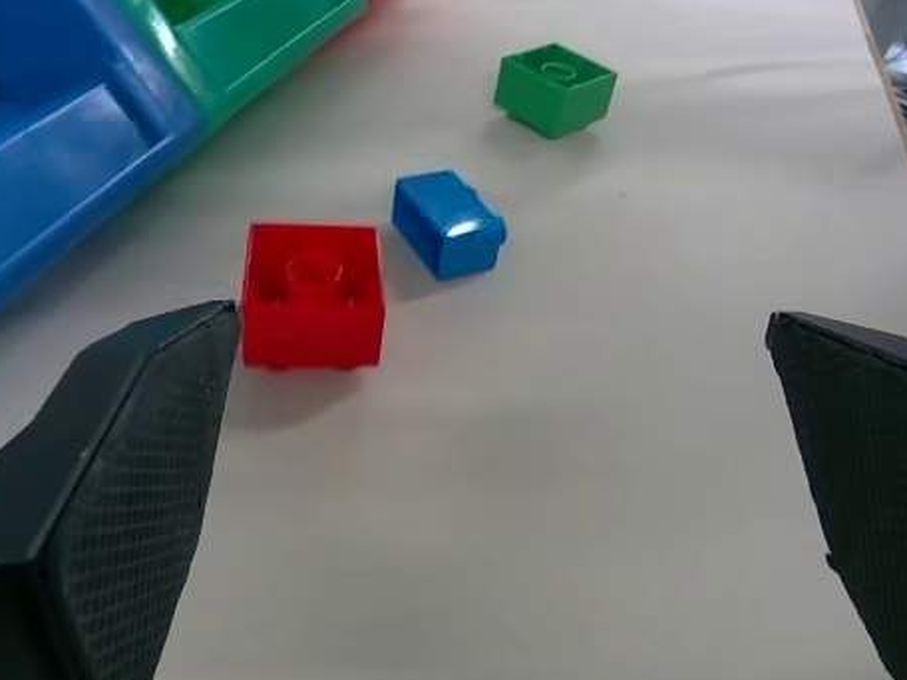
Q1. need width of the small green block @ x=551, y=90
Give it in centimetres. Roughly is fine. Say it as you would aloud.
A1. Four centimetres

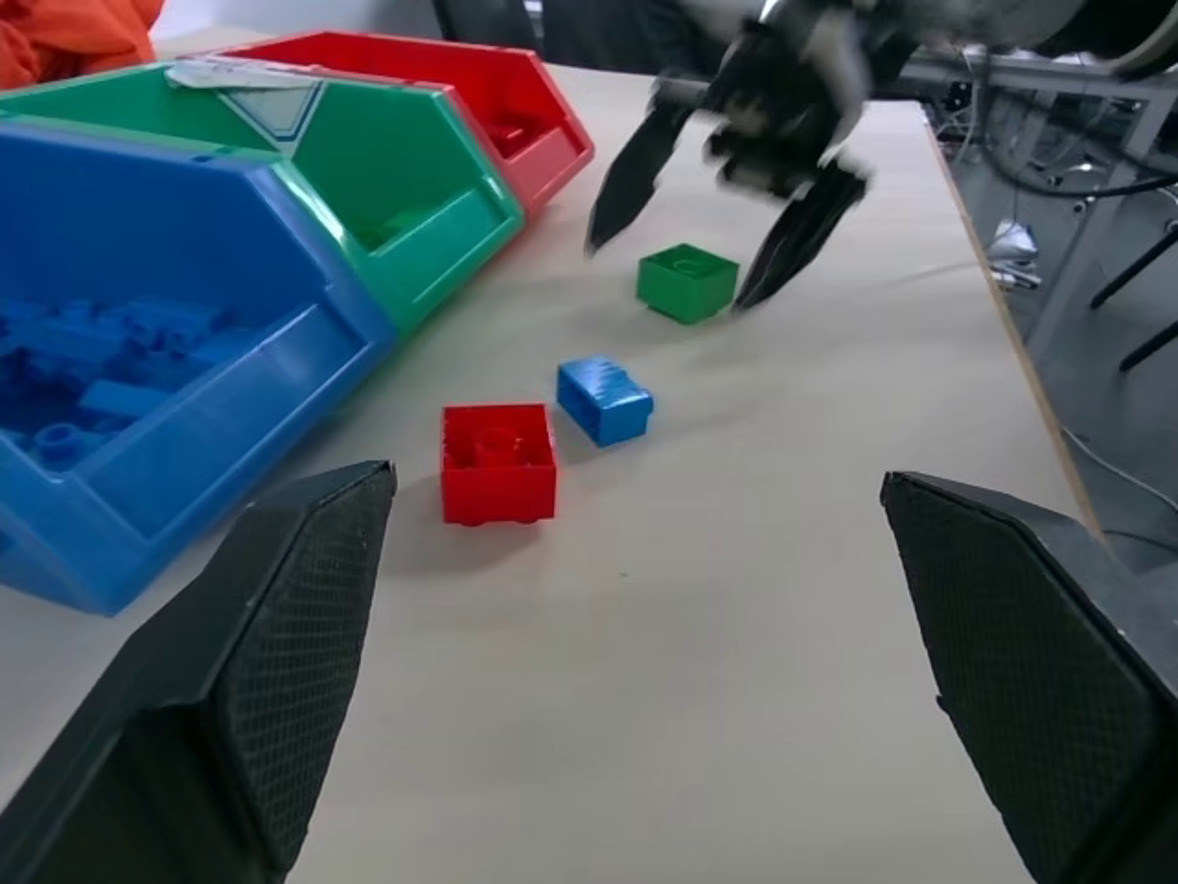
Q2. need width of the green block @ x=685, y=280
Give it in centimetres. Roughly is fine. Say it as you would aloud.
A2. Four centimetres

